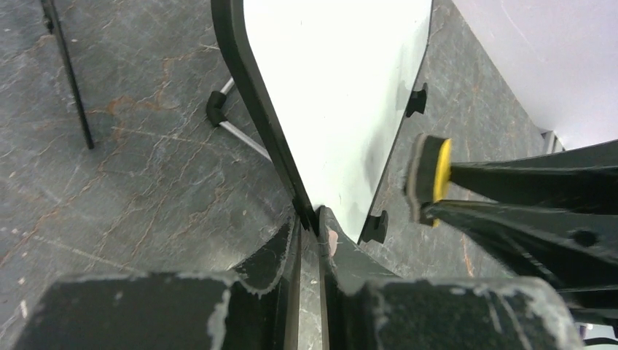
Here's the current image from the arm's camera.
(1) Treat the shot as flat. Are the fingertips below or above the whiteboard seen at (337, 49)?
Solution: below
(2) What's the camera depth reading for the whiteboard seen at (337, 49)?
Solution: 0.119 m
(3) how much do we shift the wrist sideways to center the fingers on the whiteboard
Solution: 0.011 m right
